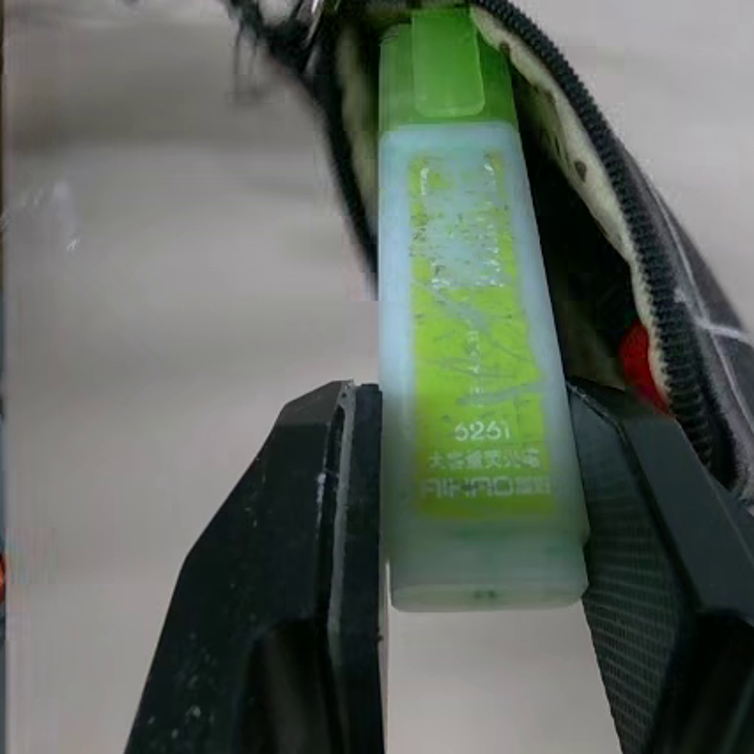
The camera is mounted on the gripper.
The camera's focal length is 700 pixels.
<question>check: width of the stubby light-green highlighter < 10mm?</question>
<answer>no</answer>
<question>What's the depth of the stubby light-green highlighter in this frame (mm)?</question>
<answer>~80mm</answer>
